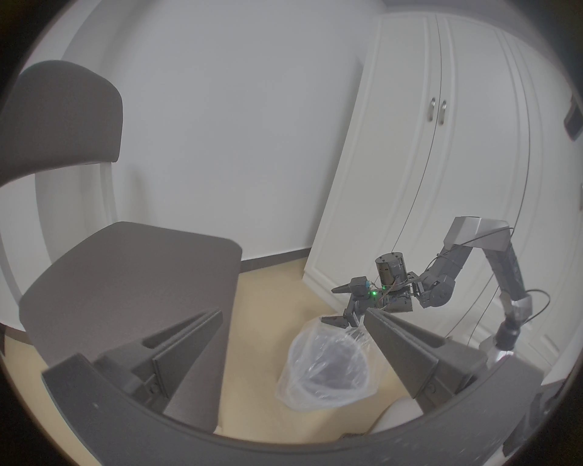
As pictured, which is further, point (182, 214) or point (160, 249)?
point (182, 214)

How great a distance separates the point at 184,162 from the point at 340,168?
69.0cm

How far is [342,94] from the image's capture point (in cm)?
75.9

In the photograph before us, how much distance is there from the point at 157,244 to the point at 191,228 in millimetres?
389

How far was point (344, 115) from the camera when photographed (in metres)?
0.857

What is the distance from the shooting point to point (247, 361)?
462 millimetres

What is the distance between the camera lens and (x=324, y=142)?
0.869 m

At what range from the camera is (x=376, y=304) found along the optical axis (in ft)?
0.954

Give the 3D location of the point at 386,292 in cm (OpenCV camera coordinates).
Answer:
(19.4, 12.1, 27.4)

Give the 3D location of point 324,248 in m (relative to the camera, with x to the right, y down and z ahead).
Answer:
(0.183, 0.086, 0.844)

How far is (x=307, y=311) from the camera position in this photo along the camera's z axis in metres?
0.777

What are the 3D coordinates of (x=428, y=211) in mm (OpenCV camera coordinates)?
(513, -80, 462)

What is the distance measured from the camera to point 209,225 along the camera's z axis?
2.193ft

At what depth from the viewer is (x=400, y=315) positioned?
541 millimetres

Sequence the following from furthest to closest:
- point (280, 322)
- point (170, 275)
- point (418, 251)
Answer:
point (280, 322) → point (418, 251) → point (170, 275)

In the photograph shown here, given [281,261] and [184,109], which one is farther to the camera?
[281,261]

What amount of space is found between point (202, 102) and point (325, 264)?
92.9 cm

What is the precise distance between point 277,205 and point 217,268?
65.3 centimetres

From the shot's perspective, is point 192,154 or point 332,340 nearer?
point 332,340

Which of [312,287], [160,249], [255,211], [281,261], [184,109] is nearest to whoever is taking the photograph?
[160,249]

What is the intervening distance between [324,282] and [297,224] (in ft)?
1.380

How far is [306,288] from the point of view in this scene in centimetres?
94.4

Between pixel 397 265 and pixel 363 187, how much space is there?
48.4 centimetres
